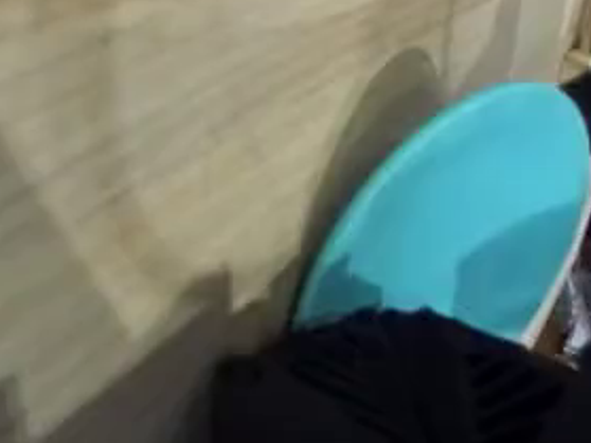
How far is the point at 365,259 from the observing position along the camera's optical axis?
190mm

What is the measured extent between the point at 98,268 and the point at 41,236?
0.01 metres

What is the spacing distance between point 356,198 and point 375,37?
38 millimetres

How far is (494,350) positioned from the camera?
0.17m

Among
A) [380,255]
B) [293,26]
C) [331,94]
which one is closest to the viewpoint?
[293,26]

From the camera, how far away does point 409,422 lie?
153 mm

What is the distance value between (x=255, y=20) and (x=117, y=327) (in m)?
0.06

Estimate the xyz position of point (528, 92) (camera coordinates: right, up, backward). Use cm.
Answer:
(5.5, 3.0, -19.5)

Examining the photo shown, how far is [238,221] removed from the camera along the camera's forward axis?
0.487 feet

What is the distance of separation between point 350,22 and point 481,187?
5.9 centimetres

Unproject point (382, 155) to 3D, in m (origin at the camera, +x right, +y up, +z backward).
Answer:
(0.022, 0.017, -0.207)

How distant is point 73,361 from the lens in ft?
0.37

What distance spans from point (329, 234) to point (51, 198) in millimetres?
86

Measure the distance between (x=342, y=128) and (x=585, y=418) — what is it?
80 millimetres

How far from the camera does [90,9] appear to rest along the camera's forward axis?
9.5 cm

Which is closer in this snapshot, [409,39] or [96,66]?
[96,66]

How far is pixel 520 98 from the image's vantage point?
0.20 metres

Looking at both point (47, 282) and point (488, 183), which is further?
point (488, 183)

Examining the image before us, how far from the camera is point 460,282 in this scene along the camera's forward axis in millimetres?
214

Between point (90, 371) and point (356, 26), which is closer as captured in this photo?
point (90, 371)

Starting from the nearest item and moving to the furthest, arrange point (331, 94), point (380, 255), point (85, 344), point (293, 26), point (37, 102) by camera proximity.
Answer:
point (37, 102) → point (85, 344) → point (293, 26) → point (331, 94) → point (380, 255)

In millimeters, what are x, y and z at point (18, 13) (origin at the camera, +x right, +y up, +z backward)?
(-31, 23, -85)

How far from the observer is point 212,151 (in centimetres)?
13.3
